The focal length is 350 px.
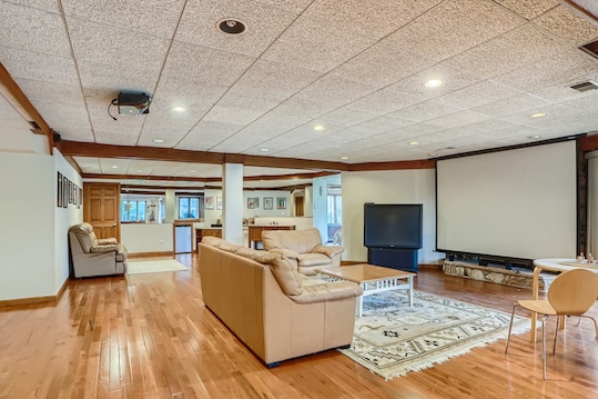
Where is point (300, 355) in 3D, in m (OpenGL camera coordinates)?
(0.01, -1.34, -2.99)

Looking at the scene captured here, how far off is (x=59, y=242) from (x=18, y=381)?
3278mm

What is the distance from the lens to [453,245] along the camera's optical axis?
708 cm

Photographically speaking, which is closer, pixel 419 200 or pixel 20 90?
pixel 20 90

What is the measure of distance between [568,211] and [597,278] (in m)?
3.10

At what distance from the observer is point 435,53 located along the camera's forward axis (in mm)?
2438

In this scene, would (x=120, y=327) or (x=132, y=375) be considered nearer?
(x=132, y=375)

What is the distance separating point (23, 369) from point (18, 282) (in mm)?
2435

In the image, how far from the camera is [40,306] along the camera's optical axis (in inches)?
179

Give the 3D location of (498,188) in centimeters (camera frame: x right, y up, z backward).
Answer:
(353, 20, -624)

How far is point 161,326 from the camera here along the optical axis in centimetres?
383

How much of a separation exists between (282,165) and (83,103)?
4322mm

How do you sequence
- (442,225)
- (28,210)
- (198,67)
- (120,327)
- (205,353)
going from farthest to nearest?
(442,225), (28,210), (120,327), (205,353), (198,67)

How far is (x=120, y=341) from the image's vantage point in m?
3.35

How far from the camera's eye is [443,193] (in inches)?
286

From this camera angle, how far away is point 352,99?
3.46 meters

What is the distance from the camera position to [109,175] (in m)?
9.29

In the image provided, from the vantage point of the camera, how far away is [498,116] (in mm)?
4108

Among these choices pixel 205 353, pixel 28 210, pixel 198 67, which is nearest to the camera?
pixel 198 67

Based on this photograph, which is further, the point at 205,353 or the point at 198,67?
the point at 205,353

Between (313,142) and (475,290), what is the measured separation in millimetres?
3513

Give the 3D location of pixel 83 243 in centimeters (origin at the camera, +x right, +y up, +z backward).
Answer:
(-404, -83, -638)

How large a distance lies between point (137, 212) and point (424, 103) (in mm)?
15070
